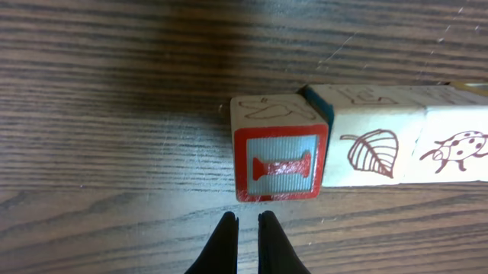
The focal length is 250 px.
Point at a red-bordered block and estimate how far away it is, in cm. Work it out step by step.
Location: (307, 166)
Opposite edges: (235, 165), (324, 161)
Span in pixels = sqrt((324 - 235)^2 + (165 - 161)^2) = 89 px
Actual span ≈ 2.9 cm
Distance from the camera = focal length * actual span / span in pixels = 250 * 2.9 / 89 = 8.1 cm
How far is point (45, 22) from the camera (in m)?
0.08
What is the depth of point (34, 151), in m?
0.11
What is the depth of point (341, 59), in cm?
9.7
